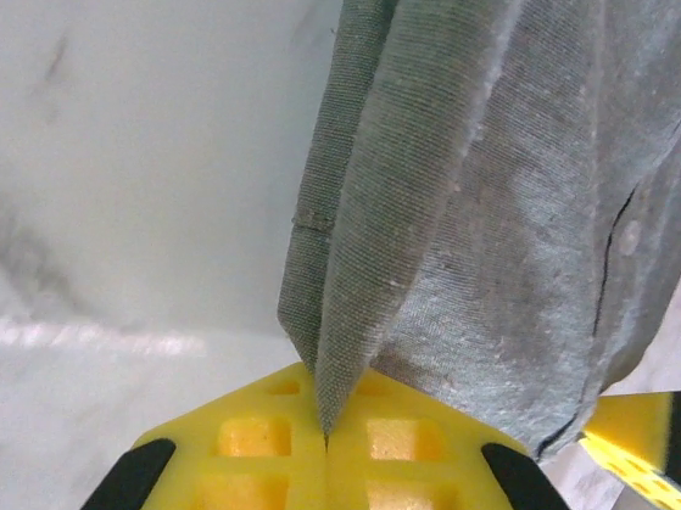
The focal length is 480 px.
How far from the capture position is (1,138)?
81 mm

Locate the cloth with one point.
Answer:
(483, 197)

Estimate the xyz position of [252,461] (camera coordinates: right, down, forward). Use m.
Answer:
(-0.011, 0.026, 0.061)

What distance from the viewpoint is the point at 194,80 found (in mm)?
97

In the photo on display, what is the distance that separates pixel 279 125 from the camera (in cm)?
11.3

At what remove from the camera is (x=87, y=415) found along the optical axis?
0.369ft

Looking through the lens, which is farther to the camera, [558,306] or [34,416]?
[558,306]

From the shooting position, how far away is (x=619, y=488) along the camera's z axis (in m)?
0.534

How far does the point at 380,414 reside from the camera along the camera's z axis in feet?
0.238

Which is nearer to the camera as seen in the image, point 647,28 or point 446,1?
point 446,1

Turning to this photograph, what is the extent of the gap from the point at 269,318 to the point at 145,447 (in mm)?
73

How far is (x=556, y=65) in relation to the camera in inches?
5.02

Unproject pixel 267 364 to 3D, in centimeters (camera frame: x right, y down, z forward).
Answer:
(-2.2, 3.3, 14.2)

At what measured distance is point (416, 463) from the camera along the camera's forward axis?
6.1cm

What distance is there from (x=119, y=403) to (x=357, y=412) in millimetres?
73

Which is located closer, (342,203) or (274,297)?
(342,203)

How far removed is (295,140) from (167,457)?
8.0cm
